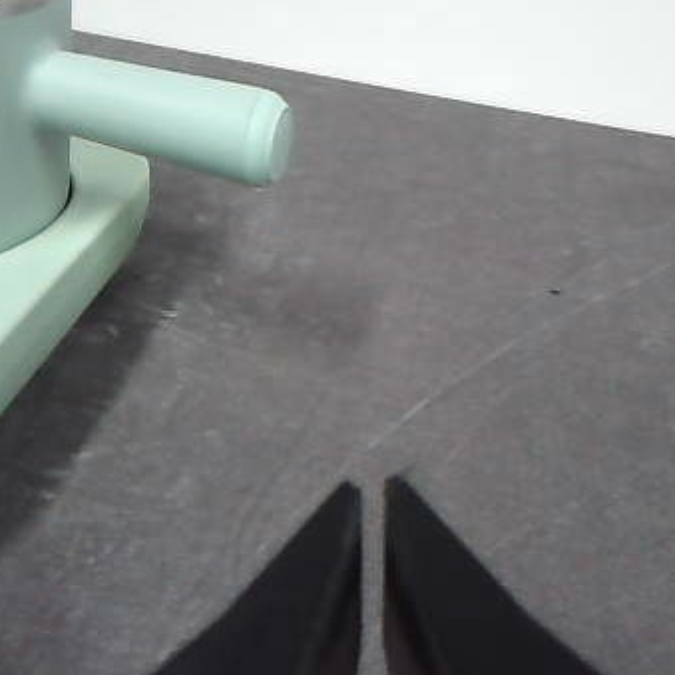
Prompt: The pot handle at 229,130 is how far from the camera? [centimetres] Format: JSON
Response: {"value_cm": 28.1}

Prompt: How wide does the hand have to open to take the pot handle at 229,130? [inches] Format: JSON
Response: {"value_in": 1.1}

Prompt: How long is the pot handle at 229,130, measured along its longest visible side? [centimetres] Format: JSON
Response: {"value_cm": 8.5}

